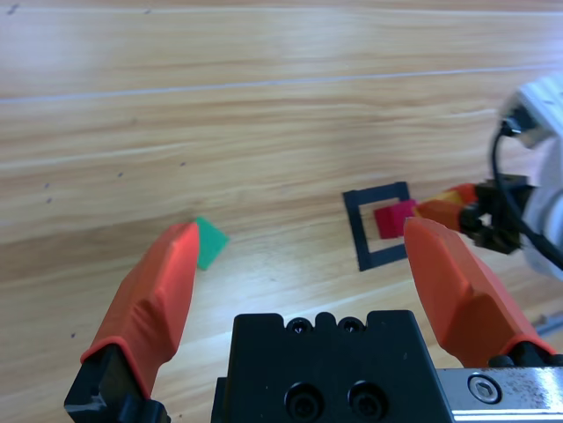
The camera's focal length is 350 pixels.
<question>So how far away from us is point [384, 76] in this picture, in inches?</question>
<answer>The camera is 19.3 in from point [384, 76].</answer>
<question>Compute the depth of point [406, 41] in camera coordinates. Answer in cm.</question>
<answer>Point [406, 41] sits about 50.9 cm away.</answer>
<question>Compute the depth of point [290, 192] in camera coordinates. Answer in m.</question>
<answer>The camera is 0.426 m from point [290, 192].</answer>
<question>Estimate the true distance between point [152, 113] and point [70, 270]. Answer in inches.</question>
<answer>Somewhere around 7.4 in.</answer>
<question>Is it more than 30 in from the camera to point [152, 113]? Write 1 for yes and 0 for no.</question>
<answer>0</answer>
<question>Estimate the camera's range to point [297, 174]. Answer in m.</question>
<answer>That's 0.431 m.</answer>
